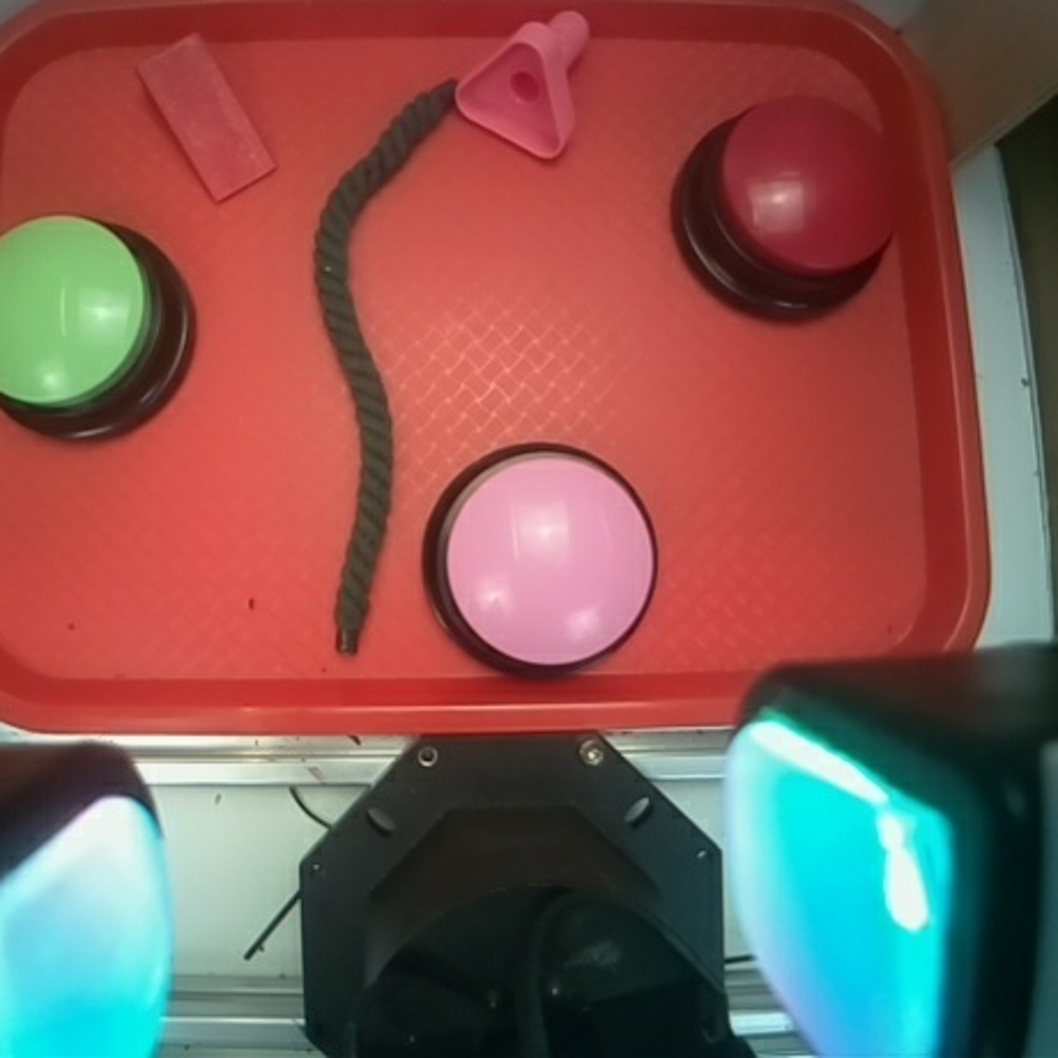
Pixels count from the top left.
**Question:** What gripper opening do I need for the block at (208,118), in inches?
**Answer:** Approx. 1.2 inches.

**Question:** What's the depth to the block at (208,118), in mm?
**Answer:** Approx. 302 millimeters.

